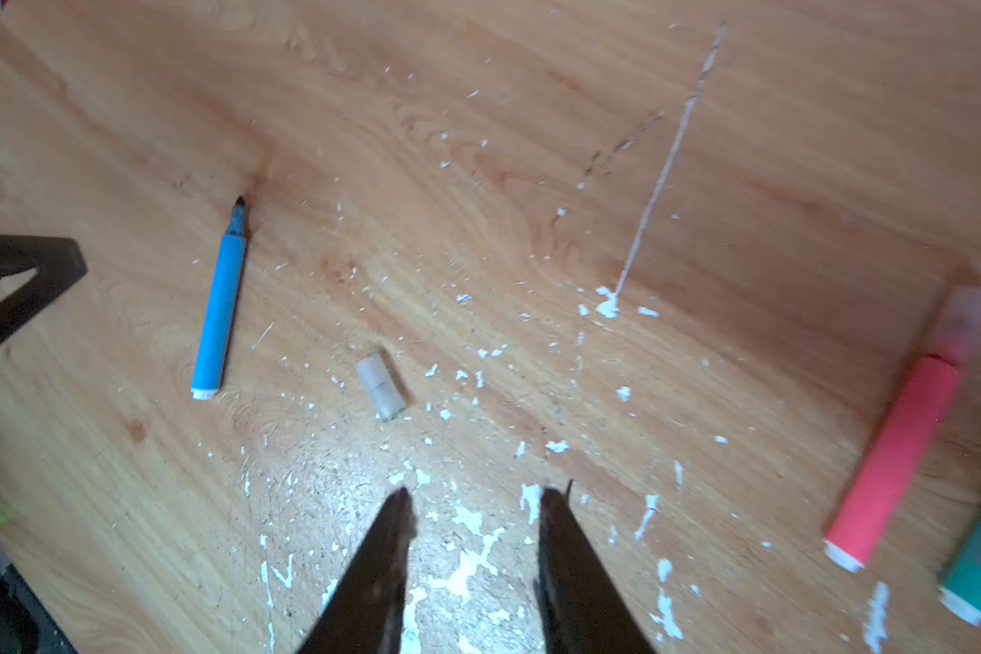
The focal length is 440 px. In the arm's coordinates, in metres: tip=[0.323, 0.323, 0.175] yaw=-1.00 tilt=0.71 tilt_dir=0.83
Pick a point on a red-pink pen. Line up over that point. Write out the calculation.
Red-pink pen: pixel (900, 461)
Spot straight below the gripper: (529, 423)
Error right in the picture: about 0.168 m
Error up in the picture: about -0.010 m
Picture right, in the arm's axes = (cos(yaw), sin(yaw)) = (cos(-1.00), sin(-1.00)) = (0.540, -0.841)
Picture up, in the arm's axes = (-sin(yaw), cos(yaw)) = (0.841, 0.540)
Move = error right * picture right + error up * picture up = 0.168 * (0.540, -0.841) + (-0.010) * (0.841, 0.540) = (0.082, -0.147) m
Goal = tip + move = (0.323, 0.323) + (0.082, -0.147) = (0.405, 0.176) m
Distance to move = sqrt(0.082^2 + (-0.147)^2) = 0.168 m
Already lined up (within 0.02 m)? 0.168 >= 0.02, so no
